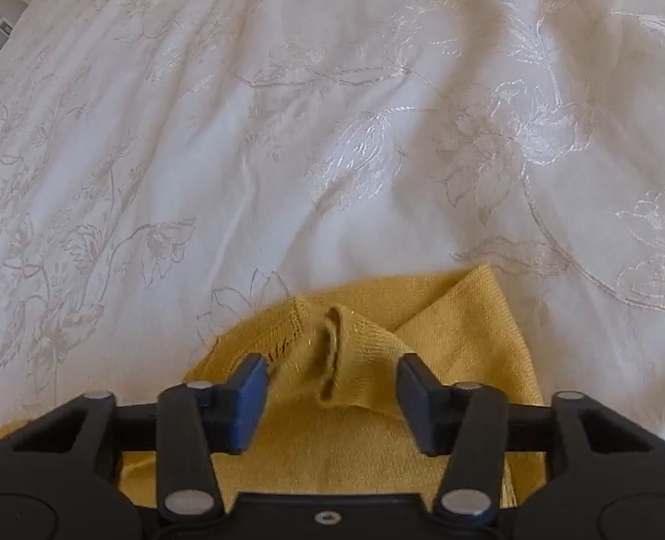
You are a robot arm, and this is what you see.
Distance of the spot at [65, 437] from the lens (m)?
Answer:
I'd say 0.079 m.
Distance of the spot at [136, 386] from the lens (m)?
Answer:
I'd say 0.250 m.
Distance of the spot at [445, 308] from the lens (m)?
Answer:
I'd say 0.180 m.
